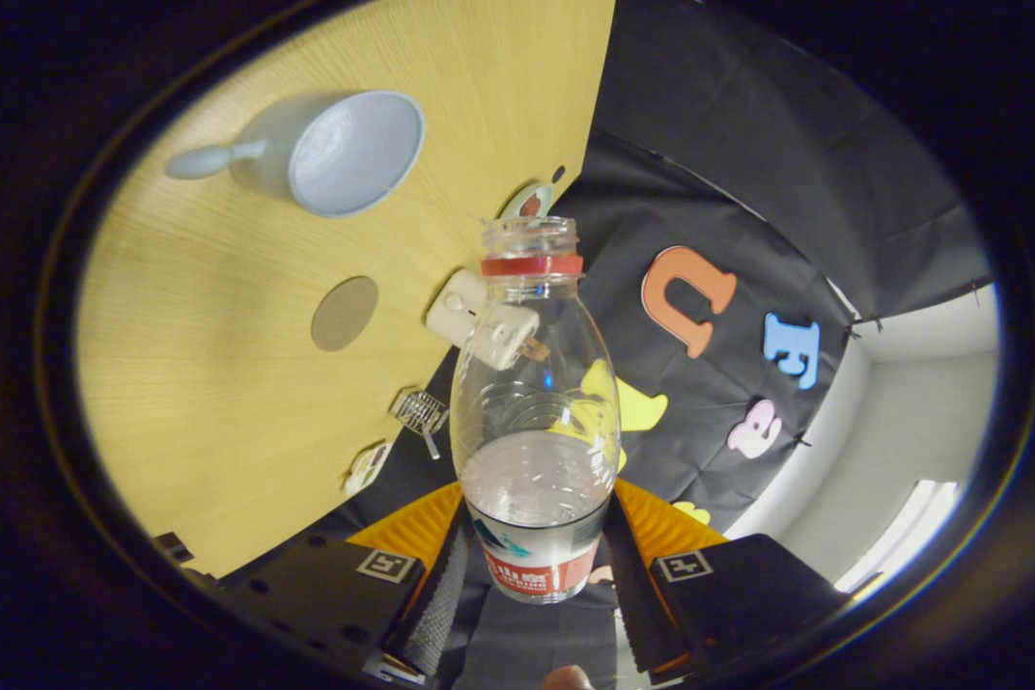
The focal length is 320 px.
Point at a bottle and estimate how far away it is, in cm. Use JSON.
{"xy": [533, 415], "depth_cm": 9.3}
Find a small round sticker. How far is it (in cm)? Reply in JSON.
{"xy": [559, 174], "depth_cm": 62.1}
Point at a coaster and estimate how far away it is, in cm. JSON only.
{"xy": [345, 313], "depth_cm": 32.4}
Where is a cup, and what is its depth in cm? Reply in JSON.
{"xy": [350, 150], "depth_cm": 10.1}
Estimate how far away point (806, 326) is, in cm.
93.7
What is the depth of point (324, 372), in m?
0.35
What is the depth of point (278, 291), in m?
0.20
